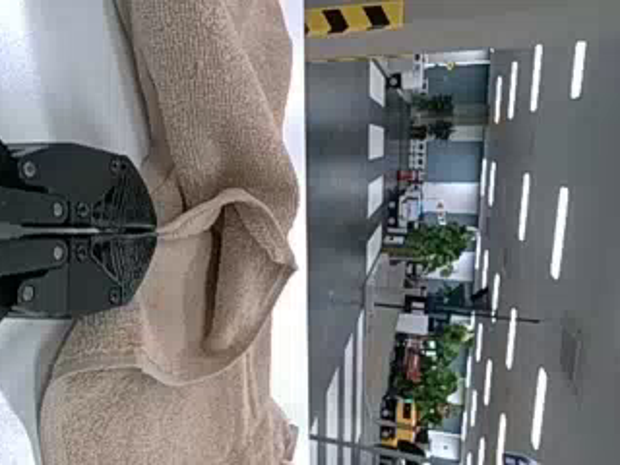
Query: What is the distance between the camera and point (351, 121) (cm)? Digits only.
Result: 514.4
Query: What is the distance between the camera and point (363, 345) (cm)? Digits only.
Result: 673.1
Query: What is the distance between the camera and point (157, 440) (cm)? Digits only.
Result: 26.6
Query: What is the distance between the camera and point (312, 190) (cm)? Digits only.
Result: 362.7
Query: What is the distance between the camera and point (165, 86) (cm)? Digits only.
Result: 24.0
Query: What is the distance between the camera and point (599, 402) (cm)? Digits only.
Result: 424.6
